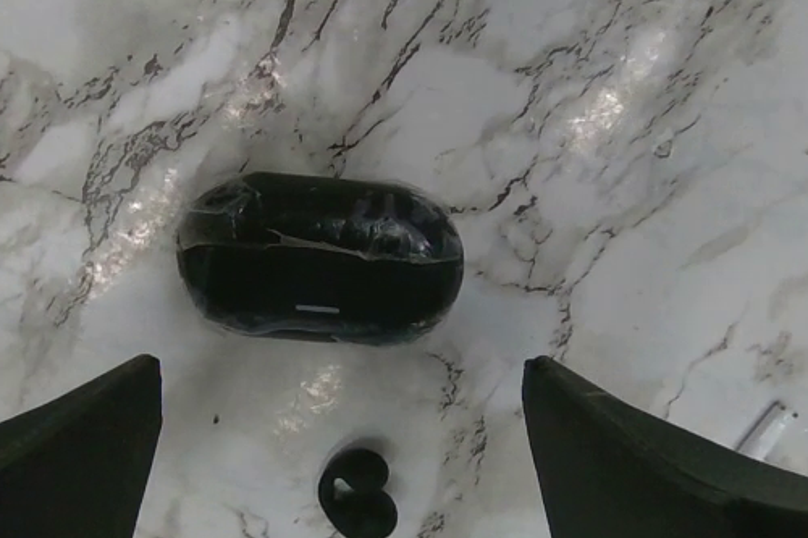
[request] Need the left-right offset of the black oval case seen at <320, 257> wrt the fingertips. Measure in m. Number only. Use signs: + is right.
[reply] -0.004
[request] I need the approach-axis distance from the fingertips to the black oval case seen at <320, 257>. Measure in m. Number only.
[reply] 0.013
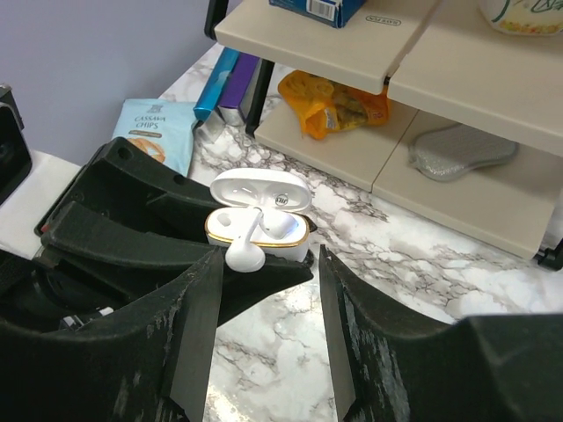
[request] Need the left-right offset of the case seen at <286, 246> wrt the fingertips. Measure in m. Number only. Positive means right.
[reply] 0.007
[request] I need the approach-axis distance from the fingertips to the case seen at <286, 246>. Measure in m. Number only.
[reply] 0.016
